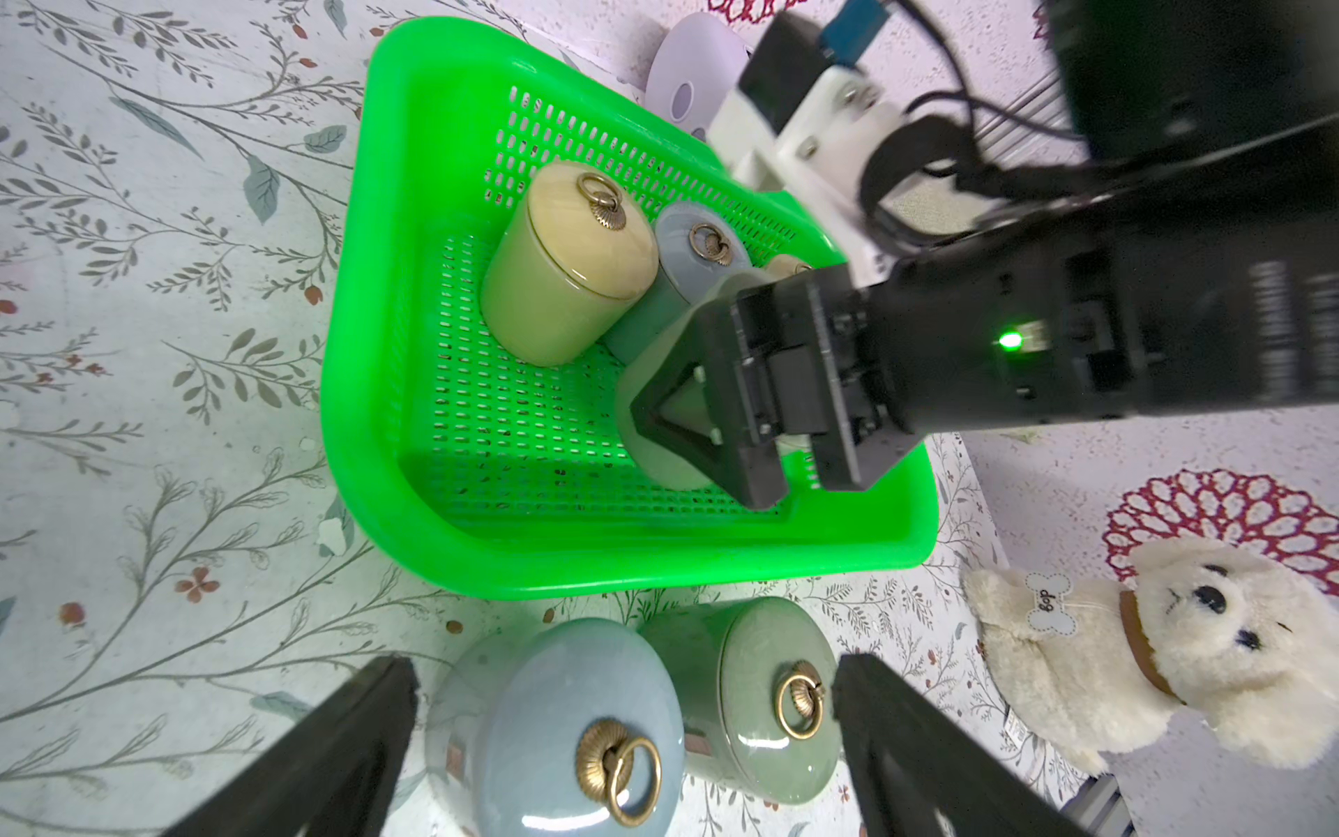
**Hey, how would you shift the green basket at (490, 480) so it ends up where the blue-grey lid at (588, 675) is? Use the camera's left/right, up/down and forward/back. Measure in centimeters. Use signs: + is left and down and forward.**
-6.3, +5.1, -9.3

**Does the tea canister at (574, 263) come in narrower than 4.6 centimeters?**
no

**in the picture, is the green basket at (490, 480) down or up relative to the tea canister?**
down

